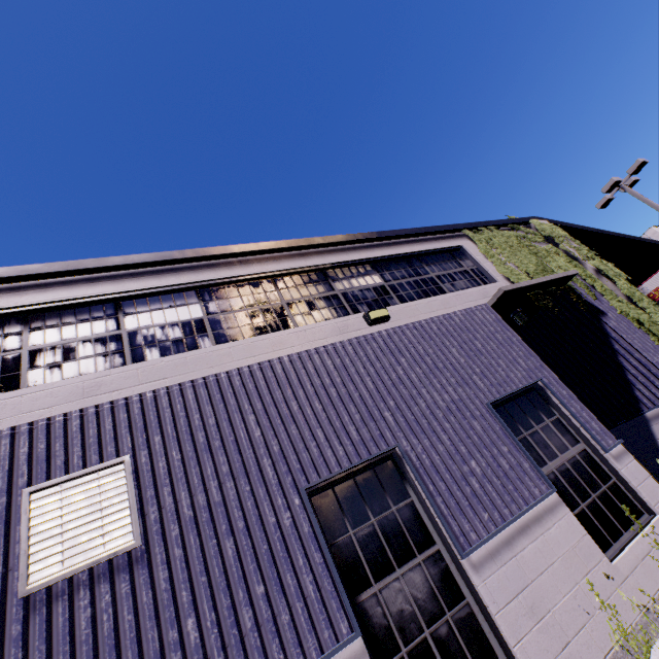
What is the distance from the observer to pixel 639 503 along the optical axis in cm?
528

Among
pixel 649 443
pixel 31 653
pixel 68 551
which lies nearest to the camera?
pixel 31 653

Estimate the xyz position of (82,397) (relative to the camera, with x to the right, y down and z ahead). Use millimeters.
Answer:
(-3195, 887, 4270)

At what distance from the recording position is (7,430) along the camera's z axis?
3850 millimetres

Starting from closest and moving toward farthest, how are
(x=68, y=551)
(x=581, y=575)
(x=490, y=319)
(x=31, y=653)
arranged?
1. (x=31, y=653)
2. (x=68, y=551)
3. (x=581, y=575)
4. (x=490, y=319)

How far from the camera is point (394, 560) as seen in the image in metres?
4.03

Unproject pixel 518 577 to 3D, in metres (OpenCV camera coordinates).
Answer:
(2.35, 3.07, 4.09)

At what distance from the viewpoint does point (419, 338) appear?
20.9ft

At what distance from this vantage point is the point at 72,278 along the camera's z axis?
5.42 m

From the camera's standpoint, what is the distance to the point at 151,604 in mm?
3201

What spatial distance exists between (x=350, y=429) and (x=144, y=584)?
112 inches

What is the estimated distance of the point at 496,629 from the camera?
147 inches

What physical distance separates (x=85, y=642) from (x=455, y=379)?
18.6ft

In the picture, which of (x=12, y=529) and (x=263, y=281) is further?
(x=263, y=281)

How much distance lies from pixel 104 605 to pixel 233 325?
377cm

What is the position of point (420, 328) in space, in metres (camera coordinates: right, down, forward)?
(1.81, -0.01, 6.53)

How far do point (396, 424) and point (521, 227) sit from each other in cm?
874

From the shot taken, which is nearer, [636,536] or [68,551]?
[68,551]

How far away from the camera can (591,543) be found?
4.57 m

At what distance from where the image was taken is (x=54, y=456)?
149 inches

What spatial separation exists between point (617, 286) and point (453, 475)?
8230mm

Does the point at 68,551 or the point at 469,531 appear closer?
the point at 68,551

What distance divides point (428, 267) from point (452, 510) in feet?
18.3
